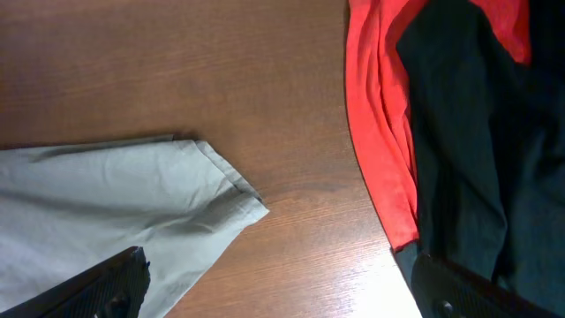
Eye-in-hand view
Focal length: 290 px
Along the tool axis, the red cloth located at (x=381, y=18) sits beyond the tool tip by 0.327m.
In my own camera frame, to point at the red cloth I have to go up.
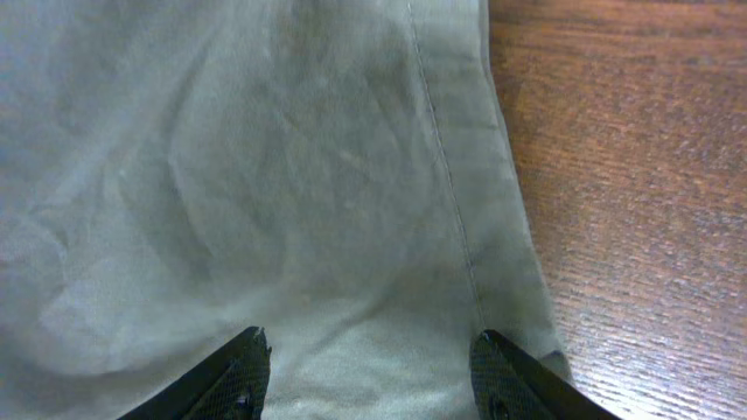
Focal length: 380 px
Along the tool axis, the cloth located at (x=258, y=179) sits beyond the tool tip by 0.054m.
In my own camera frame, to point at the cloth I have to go up.
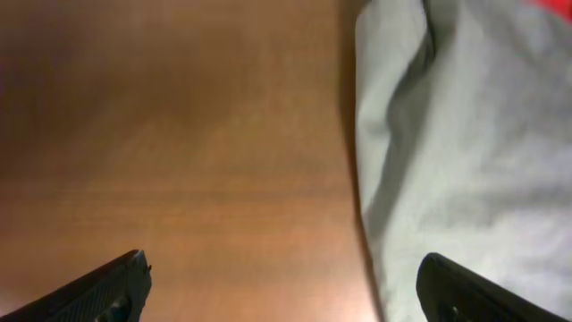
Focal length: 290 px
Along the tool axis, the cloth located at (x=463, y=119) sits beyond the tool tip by 0.148m.
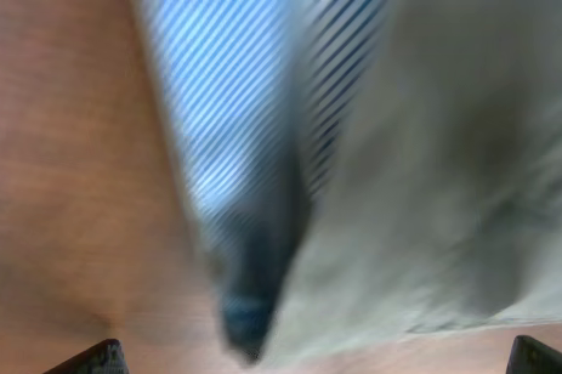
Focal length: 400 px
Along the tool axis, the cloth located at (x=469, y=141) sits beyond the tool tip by 0.009m.
